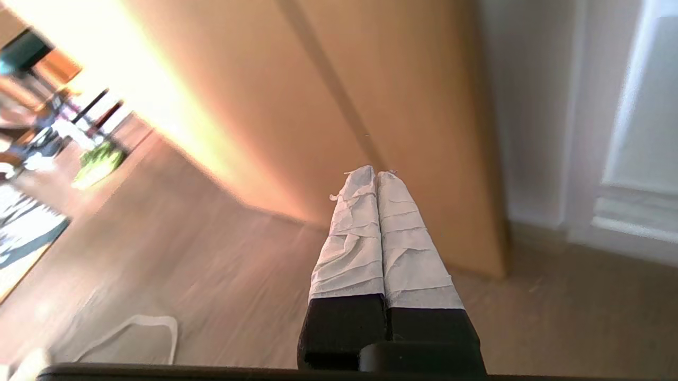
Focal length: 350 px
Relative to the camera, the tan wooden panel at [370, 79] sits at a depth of 37.7 cm.
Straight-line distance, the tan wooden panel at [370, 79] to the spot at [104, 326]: 125.4 cm.
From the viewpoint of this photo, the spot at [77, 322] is 122.0 cm away.
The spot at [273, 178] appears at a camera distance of 82.7 cm.
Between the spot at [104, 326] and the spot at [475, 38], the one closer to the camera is the spot at [475, 38].
